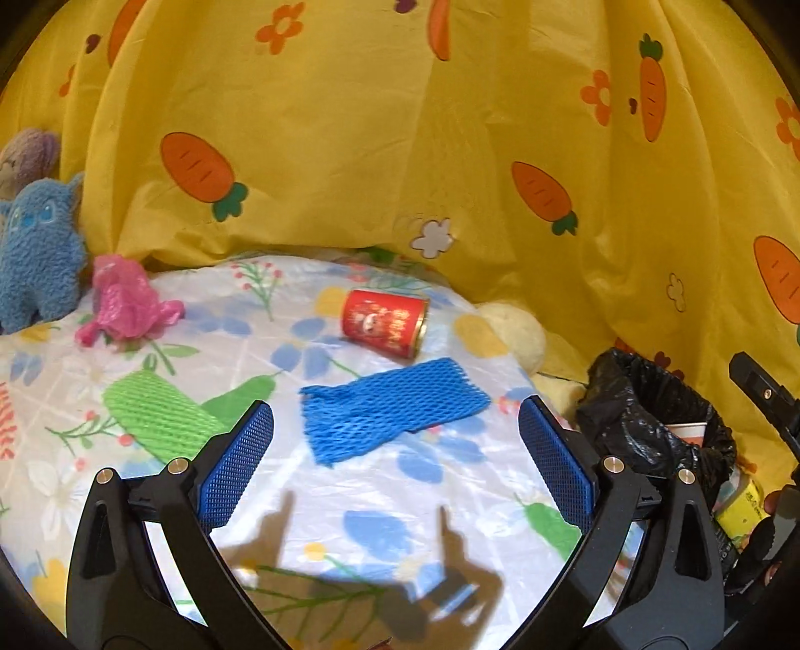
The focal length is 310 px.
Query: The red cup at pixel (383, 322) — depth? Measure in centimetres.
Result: Approx. 30.1 cm.
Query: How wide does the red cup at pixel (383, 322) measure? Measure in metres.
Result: Approx. 0.061 m.
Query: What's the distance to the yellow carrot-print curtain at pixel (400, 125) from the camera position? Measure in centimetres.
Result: Approx. 29.7 cm.
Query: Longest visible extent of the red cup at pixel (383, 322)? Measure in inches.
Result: Approx. 3.4 in.
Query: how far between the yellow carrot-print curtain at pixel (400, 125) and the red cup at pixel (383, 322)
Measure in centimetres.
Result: Approx. 22.3 cm.
